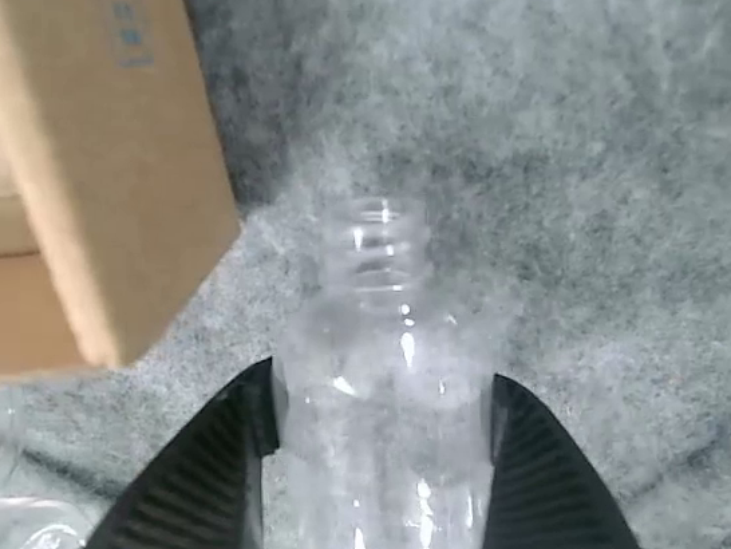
**the cardboard box near (103, 170) or pixel (458, 6) nearer to camera
Tell me briefly.**
The cardboard box near (103, 170), by the look of it.

**Need the closer of pixel (123, 143) and pixel (209, 174) to the camera. Answer in a sentence.**
It's pixel (123, 143).

**Need depth of pixel (71, 308) from the camera. Answer in a sentence.**
Its depth is about 6.8 cm.

**Tell which is farther away: pixel (51, 122) or pixel (723, 279). Answer in a sentence.**
Pixel (723, 279) is deeper.

**Give me the range from the camera to pixel (289, 393). Answer in a sentence.**
It's roughly 12.5 cm from the lens.

